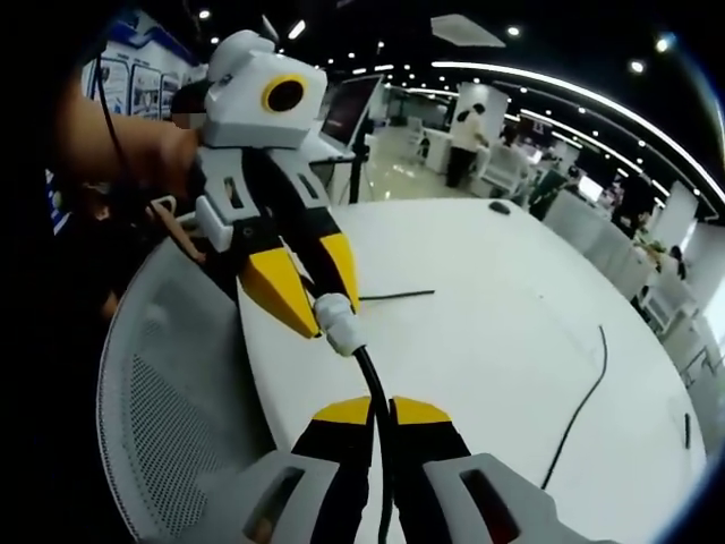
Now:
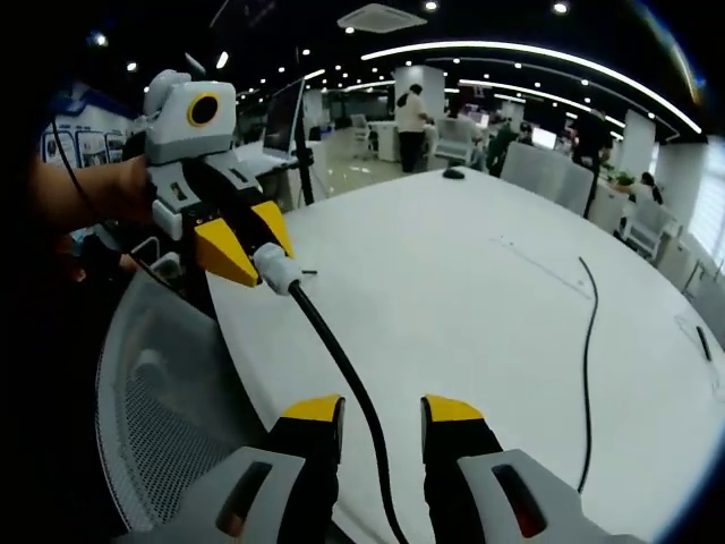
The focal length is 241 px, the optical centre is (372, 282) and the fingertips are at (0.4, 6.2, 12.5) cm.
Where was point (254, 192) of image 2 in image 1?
[324, 214]
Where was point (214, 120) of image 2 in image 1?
[293, 111]
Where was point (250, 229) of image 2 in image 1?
[314, 263]
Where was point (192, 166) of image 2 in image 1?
[253, 159]
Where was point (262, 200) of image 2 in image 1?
[333, 229]
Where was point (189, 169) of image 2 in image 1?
[250, 163]
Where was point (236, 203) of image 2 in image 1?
[302, 228]
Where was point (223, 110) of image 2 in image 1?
[307, 102]
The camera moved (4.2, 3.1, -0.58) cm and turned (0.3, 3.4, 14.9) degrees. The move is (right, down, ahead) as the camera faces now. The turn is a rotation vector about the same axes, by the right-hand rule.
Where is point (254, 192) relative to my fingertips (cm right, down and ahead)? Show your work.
Match in image 1: (324, 214)
Lens distortion: too large to triangulate
Estimated depth ≈ 15.1 cm
Right of the camera ≈ -8.6 cm
Down from the camera ≈ -6.6 cm
Offset = (right, down, depth) - fingertips = (-8.6, -6.6, 15.1) - (0.4, 6.2, 12.5) = (-9.0, -12.8, 2.6) cm
Would closing now pinch that exact spot? no
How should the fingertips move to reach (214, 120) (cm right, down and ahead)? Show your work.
Match in image 1: (293, 111)
Lens distortion: too large to triangulate
Estimated depth ≈ 13.3 cm
Right of the camera ≈ -13.2 cm
Down from the camera ≈ -13.5 cm
Offset = (right, down, depth) - fingertips = (-13.2, -13.5, 13.3) - (0.4, 6.2, 12.5) = (-13.6, -19.7, 0.8) cm
Would closing now pinch that exact spot? no
